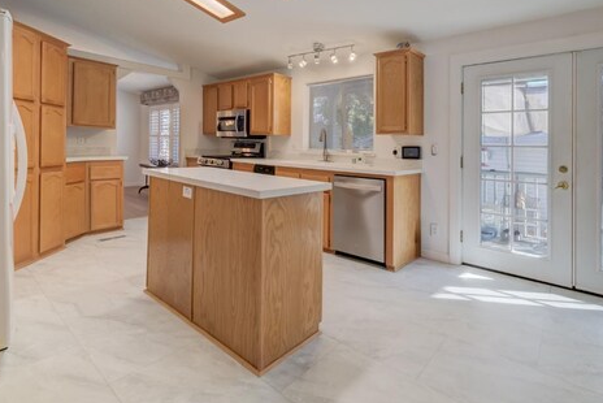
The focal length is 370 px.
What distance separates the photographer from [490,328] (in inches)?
86.8

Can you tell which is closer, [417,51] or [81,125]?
[417,51]

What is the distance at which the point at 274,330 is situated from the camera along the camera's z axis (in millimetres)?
1889

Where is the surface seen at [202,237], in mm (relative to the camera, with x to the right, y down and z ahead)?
(-564, 206, 2182)

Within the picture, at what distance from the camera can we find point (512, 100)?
3.01 m

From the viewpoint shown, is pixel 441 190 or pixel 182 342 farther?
pixel 441 190

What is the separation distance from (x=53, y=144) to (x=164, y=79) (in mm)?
4501

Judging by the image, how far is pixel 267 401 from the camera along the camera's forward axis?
63.5 inches

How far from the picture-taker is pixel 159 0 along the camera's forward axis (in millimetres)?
4028

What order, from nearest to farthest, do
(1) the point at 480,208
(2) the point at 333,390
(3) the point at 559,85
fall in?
(2) the point at 333,390, (3) the point at 559,85, (1) the point at 480,208

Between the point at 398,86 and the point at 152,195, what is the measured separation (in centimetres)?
240

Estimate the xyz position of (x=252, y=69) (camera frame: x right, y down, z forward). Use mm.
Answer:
(-708, -1981, 5550)

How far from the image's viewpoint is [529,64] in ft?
9.47

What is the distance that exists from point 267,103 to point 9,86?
3335mm

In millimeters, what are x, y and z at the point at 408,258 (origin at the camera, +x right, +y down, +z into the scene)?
(1079, 563, 3574)

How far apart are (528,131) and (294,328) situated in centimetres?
253

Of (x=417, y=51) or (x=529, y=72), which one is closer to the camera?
(x=529, y=72)

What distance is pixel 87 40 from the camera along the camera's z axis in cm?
502

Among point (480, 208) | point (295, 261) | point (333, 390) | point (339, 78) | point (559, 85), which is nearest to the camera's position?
point (333, 390)

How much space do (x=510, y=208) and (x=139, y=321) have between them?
304 centimetres

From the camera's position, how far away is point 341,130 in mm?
4583

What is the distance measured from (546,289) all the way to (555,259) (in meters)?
0.26

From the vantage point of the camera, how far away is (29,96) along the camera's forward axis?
3.56 metres
